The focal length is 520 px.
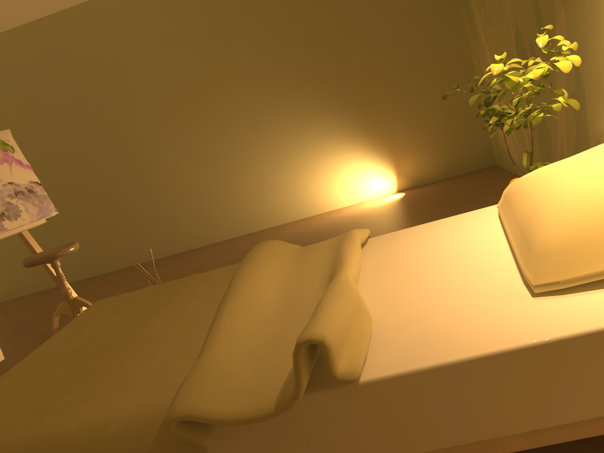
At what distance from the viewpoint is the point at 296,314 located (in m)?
1.34

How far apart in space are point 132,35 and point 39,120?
47.9 inches

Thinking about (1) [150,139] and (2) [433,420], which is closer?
(2) [433,420]

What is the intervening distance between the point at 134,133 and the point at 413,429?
4407 mm

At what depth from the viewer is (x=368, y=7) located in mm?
4427

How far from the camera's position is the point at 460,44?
4431 millimetres

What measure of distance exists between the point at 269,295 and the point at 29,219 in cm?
295

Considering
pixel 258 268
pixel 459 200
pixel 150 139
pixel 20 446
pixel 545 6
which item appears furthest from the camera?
pixel 150 139

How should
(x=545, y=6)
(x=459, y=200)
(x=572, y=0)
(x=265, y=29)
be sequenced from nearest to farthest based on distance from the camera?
1. (x=572, y=0)
2. (x=545, y=6)
3. (x=459, y=200)
4. (x=265, y=29)

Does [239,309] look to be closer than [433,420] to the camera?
No

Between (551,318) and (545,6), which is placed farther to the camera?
(545,6)

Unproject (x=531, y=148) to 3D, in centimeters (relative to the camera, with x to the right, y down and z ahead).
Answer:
(155, -53, 353)

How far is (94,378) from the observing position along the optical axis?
1.32 meters

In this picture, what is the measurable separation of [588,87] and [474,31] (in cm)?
189

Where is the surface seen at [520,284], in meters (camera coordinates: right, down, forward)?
(0.50, 0.13, 1.21)

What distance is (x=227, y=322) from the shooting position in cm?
126

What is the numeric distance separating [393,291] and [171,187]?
387 centimetres

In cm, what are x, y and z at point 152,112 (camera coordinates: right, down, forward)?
(-137, -104, 479)

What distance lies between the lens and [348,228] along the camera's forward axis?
3.96 meters

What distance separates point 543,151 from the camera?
3308 mm

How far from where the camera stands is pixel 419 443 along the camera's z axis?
3.34ft

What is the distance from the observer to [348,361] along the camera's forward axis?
1.01 meters

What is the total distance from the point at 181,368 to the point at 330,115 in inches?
147
